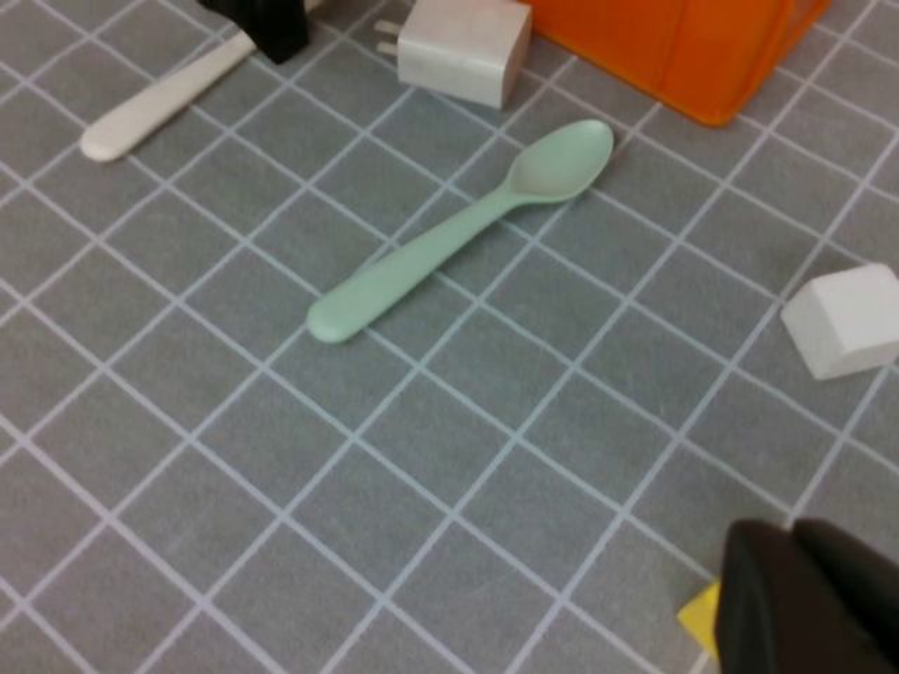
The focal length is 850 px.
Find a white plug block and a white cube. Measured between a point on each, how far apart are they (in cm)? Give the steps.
White plug block: pixel (464, 47), depth ≈ 39.5 cm
White cube: pixel (849, 320), depth ≈ 32.7 cm
Difference in the image plane ≈ 19.4 cm
Depth difference = 39.5 - 32.7 = 6.8 cm
Total distance = sqrt(difference in the image plane^2 + depth difference^2) = sqrt(19.4^2 + 6.8^2) = 20.6 cm
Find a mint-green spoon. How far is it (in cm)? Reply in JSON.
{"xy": [464, 233], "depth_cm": 36.4}
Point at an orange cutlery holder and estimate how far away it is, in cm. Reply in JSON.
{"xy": [690, 44], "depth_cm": 37.9}
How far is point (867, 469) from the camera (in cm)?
33.0
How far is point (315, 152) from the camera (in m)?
0.40
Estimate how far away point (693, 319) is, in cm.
36.0
